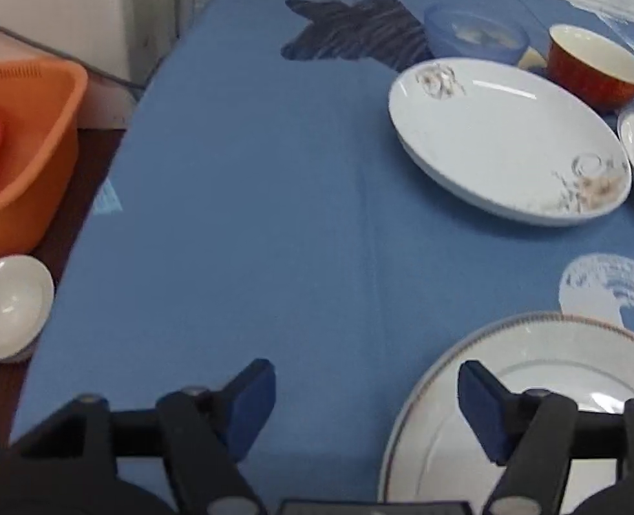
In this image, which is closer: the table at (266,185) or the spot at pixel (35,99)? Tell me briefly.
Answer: The table at (266,185) is the nearer one.
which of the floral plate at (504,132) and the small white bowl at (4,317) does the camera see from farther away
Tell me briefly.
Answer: the small white bowl
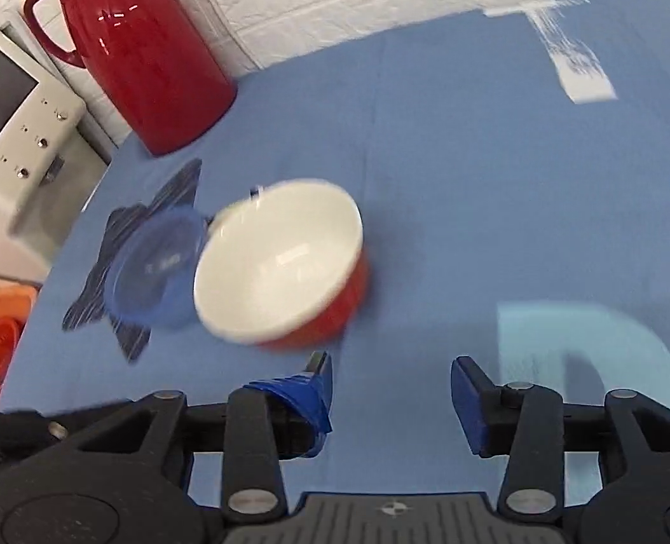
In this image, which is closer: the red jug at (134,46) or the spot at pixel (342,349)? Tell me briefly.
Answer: The spot at pixel (342,349) is the nearer one.
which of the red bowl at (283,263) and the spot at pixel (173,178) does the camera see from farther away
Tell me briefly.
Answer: the spot at pixel (173,178)
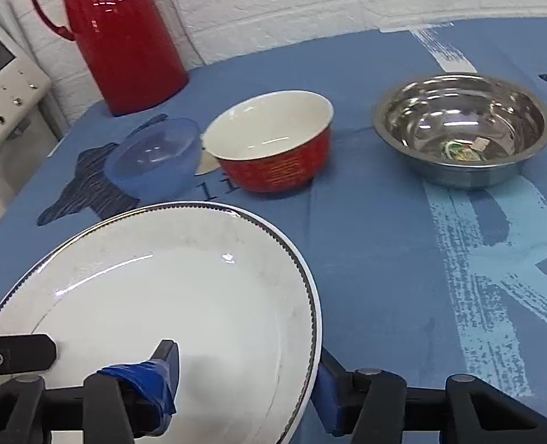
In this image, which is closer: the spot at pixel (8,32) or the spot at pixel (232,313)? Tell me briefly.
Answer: The spot at pixel (232,313) is the nearer one.
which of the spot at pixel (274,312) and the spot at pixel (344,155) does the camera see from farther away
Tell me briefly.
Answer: the spot at pixel (344,155)
